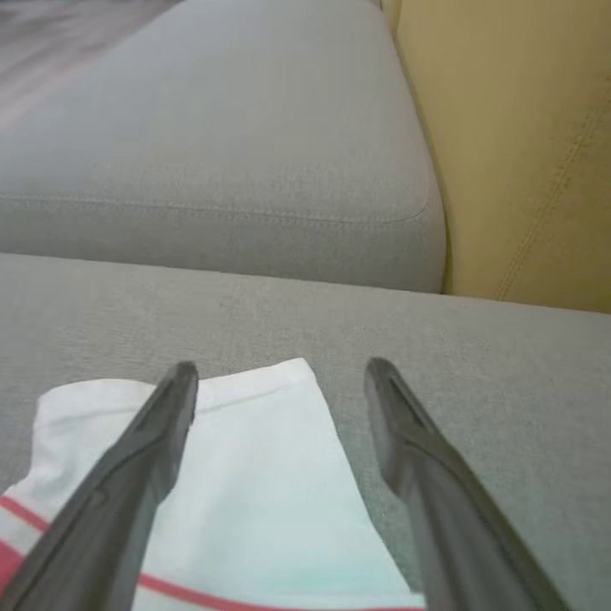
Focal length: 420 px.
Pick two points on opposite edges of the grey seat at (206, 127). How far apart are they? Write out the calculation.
True size ≈ 48.9 cm
Edge pixels: (31, 112), (426, 148)
Size in pixels = √((426 − 31)² + (148 − 112)²) = 397 px
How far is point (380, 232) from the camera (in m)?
0.41
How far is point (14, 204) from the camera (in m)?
0.43
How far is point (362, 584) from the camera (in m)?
0.14
